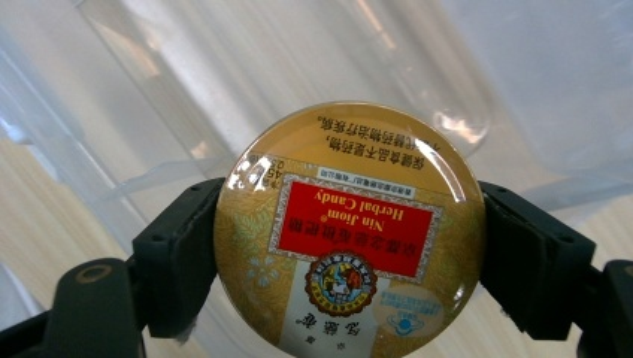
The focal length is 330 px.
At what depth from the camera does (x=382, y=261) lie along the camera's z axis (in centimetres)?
7.2

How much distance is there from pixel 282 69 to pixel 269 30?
0.025 metres

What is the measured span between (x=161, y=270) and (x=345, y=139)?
45mm

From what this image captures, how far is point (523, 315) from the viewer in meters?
0.067

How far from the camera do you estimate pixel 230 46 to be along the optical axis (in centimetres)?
20.1

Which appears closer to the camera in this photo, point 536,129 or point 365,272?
point 365,272

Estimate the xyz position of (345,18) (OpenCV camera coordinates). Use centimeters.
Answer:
(1.8, -9.8, 19.9)

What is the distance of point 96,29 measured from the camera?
0.202m

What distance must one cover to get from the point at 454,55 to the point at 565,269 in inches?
6.75

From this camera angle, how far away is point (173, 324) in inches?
2.61

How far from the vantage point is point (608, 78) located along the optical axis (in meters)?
0.200

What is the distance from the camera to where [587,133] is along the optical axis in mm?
203

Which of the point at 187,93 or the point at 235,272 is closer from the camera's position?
the point at 235,272

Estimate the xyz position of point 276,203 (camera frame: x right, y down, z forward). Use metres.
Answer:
(-0.008, 0.005, 0.069)

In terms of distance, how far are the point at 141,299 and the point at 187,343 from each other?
7.41 inches

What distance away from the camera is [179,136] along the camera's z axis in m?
0.207

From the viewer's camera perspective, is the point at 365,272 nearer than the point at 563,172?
Yes

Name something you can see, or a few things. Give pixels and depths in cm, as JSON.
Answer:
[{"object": "round gold candy tin", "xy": [347, 236], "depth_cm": 7.1}]
